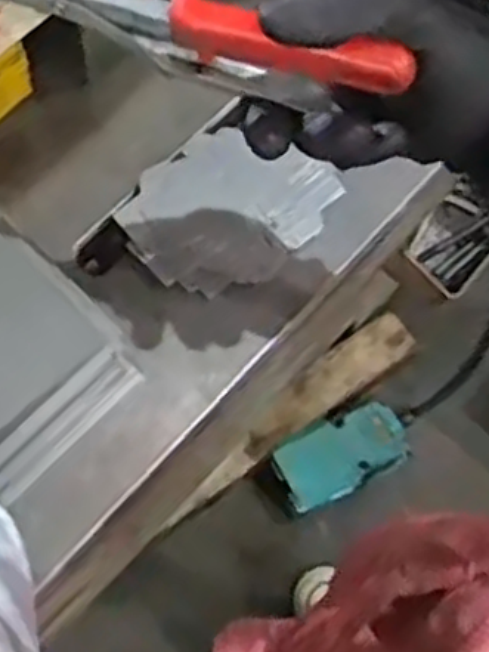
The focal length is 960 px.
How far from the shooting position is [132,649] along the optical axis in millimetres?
1370

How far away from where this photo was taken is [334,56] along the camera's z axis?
341 mm

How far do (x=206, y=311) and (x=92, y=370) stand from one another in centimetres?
7.8

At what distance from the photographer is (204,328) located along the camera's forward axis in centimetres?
58.1

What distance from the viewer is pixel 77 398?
548 mm

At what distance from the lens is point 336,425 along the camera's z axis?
138.3 centimetres

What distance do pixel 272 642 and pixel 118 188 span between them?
317mm

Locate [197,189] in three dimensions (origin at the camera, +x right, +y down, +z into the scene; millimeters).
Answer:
(-29, -83, 575)

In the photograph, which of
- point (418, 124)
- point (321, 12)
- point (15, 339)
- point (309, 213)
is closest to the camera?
point (321, 12)

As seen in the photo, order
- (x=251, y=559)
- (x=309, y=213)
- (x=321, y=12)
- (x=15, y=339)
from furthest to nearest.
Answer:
(x=251, y=559), (x=309, y=213), (x=15, y=339), (x=321, y=12)

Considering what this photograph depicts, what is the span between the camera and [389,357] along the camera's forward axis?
1.46 metres

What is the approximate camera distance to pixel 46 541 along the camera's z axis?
529 millimetres

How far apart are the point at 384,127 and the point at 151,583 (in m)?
1.14

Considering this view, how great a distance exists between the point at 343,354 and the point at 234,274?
2.956 ft

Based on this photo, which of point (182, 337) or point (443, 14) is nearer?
point (443, 14)

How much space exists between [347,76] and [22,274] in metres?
0.26

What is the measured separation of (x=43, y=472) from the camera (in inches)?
21.13

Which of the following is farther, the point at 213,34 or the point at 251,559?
the point at 251,559

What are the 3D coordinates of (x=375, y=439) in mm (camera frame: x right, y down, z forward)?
(188, 161, 1402)

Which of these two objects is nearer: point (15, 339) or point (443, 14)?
point (443, 14)

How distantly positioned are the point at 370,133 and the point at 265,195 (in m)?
0.21

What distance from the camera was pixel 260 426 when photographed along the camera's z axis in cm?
144.4

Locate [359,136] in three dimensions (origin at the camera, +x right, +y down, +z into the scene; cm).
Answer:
(4.5, -7.4, 36.8)
